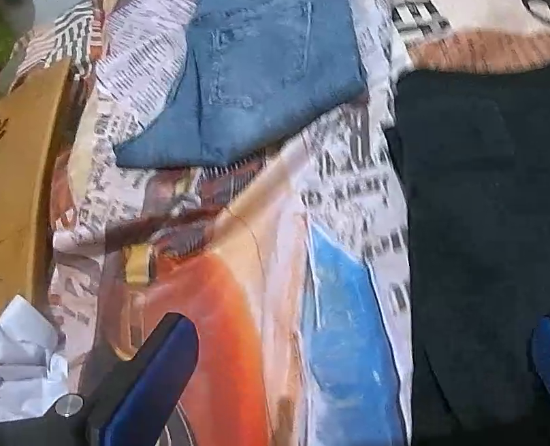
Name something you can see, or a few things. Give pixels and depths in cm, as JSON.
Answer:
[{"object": "blue jeans", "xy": [261, 62], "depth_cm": 39.0}, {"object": "bedspread", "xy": [227, 307], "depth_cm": 28.0}]

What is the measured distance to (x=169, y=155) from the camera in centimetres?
37.4

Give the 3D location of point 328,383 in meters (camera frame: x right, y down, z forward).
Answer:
(0.023, 0.076, 0.188)

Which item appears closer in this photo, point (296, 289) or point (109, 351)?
point (296, 289)

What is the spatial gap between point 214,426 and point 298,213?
147mm

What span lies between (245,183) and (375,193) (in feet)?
0.428

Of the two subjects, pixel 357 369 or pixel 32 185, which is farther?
pixel 32 185

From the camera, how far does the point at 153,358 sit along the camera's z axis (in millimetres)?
94

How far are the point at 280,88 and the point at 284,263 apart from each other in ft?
0.572

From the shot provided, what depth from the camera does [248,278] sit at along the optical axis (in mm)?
290

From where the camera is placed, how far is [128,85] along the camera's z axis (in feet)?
1.507

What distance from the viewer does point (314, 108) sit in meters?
0.319

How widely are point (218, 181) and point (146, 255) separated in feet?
0.299

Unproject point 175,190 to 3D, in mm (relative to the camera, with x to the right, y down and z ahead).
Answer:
(-88, -28, 359)

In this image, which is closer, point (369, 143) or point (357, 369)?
point (357, 369)

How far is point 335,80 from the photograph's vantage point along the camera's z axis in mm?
313

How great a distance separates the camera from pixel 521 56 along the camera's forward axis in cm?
27.2

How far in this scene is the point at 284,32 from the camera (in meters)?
0.396
